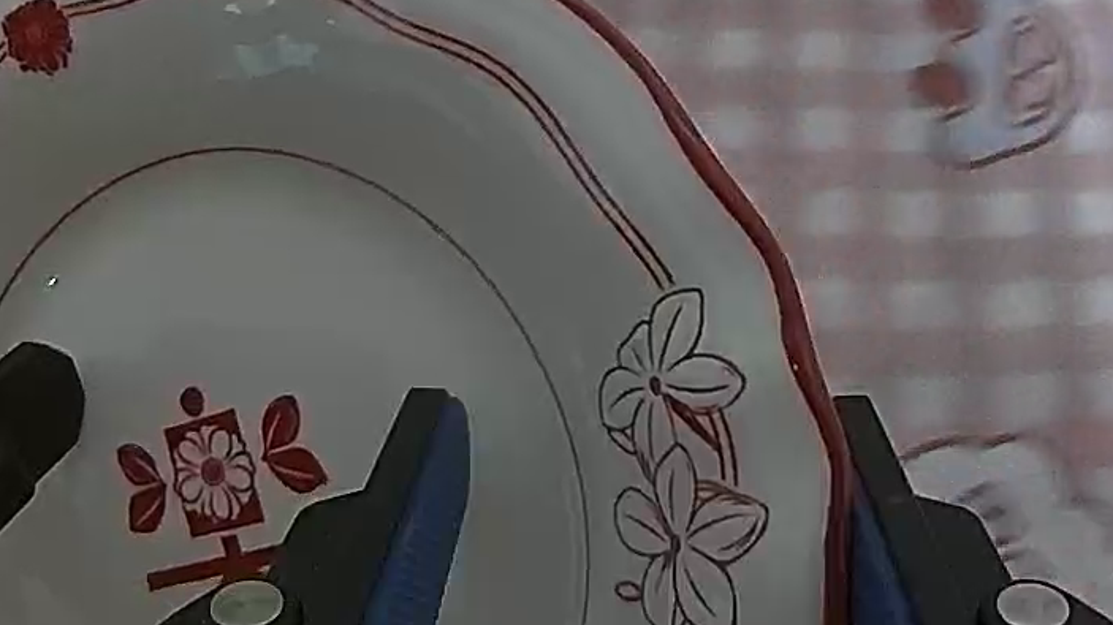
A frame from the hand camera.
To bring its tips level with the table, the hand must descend 9.4 centimetres.
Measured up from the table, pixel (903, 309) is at 0.0 centimetres.
